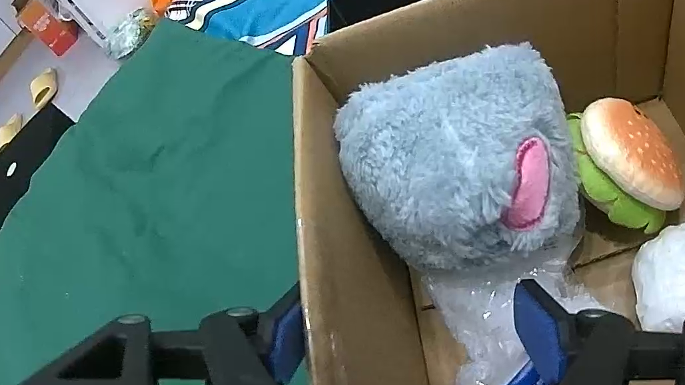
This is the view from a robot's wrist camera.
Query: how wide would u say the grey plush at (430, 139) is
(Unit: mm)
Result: 71
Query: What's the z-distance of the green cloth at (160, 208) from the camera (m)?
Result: 0.311
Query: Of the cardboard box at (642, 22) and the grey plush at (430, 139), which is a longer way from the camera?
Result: cardboard box
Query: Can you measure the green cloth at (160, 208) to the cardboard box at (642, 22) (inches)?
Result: 12.2
